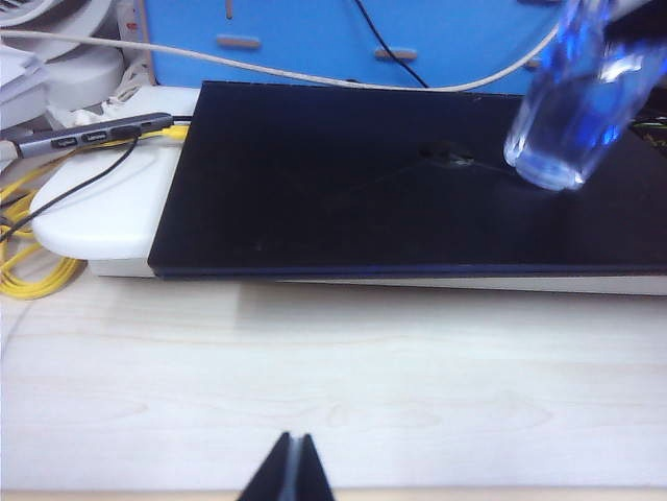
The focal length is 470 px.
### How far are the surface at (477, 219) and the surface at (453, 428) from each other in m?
I'd say 0.120 m.

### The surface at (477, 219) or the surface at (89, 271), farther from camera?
That would be the surface at (89, 271).

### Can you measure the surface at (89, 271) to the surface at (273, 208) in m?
Roughly 0.167 m in a straight line.

